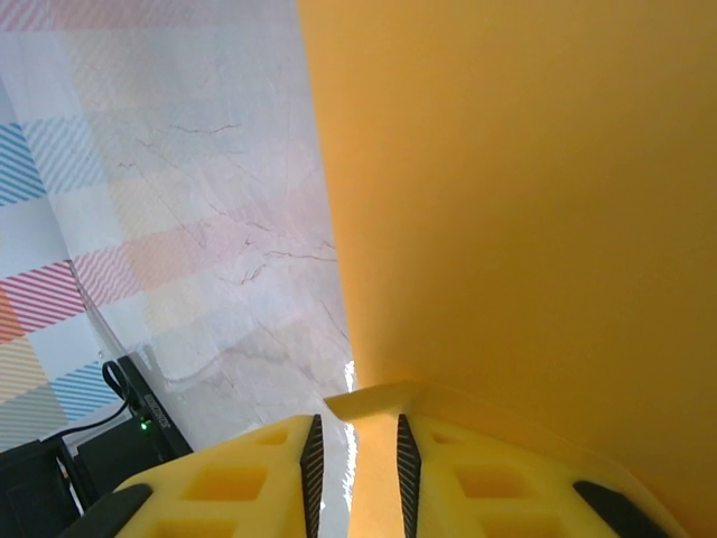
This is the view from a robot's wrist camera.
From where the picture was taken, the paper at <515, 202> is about 59 mm away.
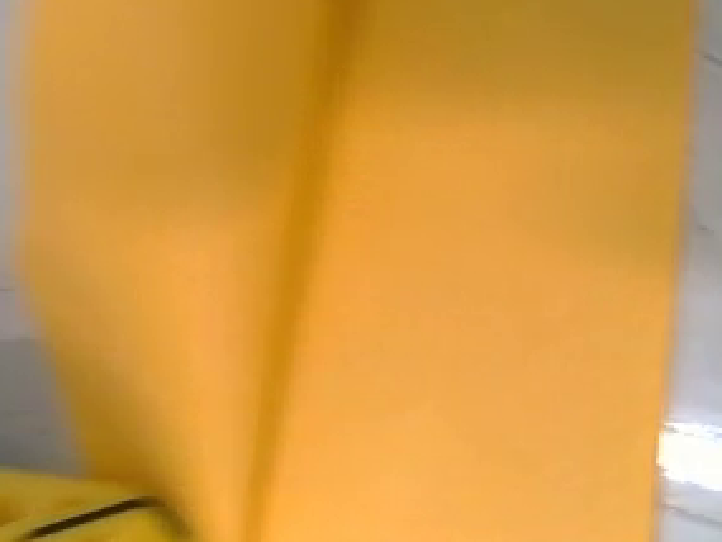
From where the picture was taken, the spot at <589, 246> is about 129 mm away.
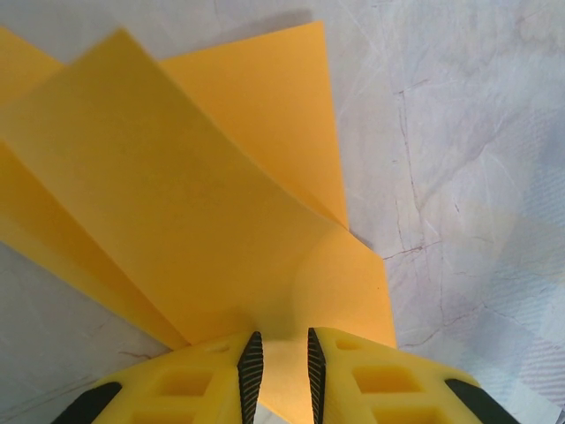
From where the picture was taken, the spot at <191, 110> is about 64 mm away.
